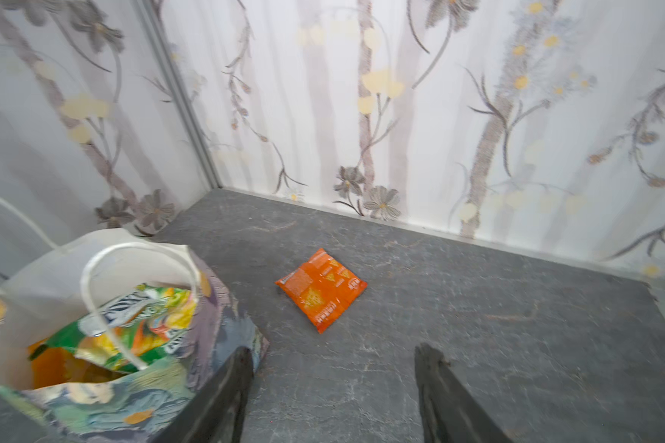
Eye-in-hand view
(1) If the gripper moves 7 cm in the direction it points, is it still short of the bag at (107, 416), or not? Yes or no?
Solution: no
(2) How far vertically does the bag at (107, 416) sit from the gripper's forward line, in the gripper's own frame? Reply in plain English.
Solution: Roughly 13.0 cm down.
(3) How far ahead of your fingertips is the green packet at (148, 316), counting only the way the gripper faces? Reply in plain English.
Solution: Roughly 14.5 cm ahead of the tips.
(4) Do we move right or left to line up with the orange packet at (322, 285)? Reply in plain English.
Solution: Easy: left.
